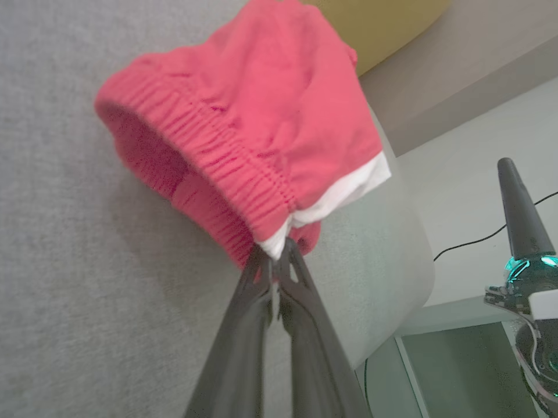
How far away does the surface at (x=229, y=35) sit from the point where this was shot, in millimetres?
Maybe 115 mm.
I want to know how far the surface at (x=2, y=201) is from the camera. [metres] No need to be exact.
Roughly 0.09 m.
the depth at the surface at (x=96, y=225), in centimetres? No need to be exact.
It's about 11 cm away.
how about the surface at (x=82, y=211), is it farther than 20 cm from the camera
No.
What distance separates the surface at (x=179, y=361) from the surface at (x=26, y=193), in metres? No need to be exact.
It comes to 0.09 m.
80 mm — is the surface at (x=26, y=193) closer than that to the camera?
No.
